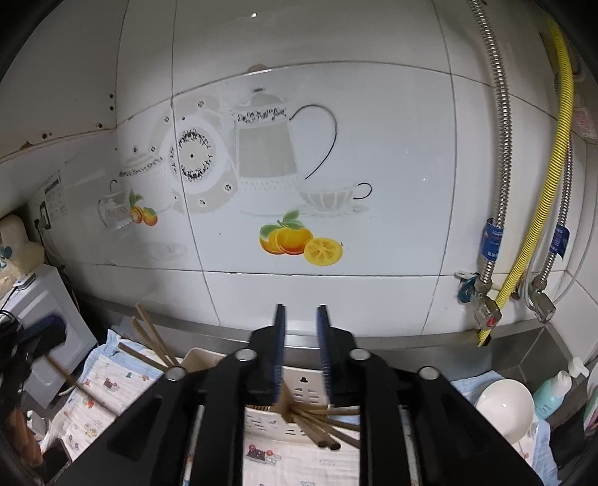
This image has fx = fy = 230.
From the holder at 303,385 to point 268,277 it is 15.0 centimeters.
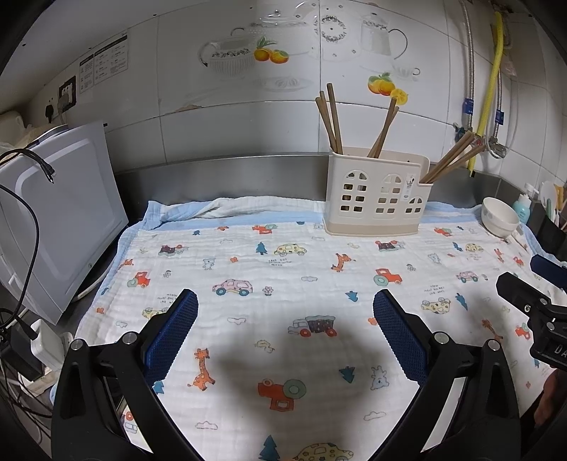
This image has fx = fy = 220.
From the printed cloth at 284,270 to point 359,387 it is 18.7 centimeters.
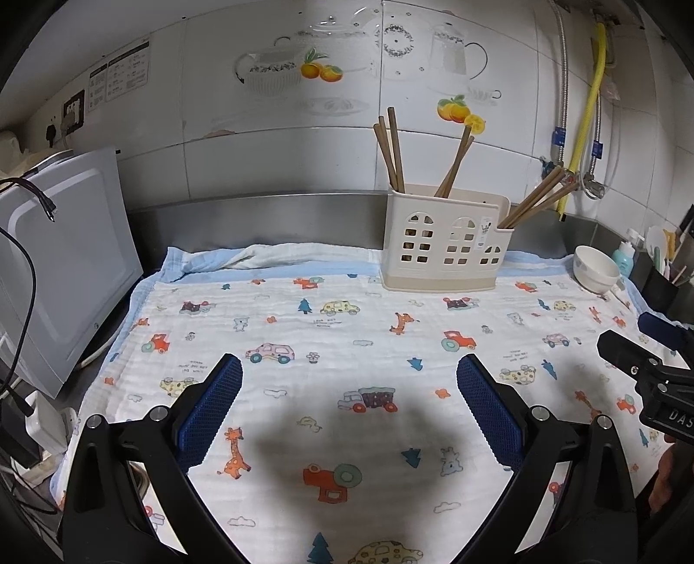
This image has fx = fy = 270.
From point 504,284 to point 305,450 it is 39.9 centimeters.
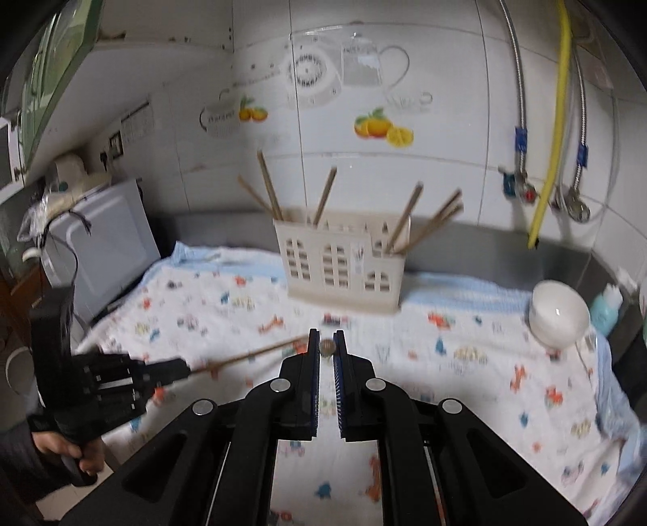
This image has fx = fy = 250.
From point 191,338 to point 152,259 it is 34.9 centimeters.
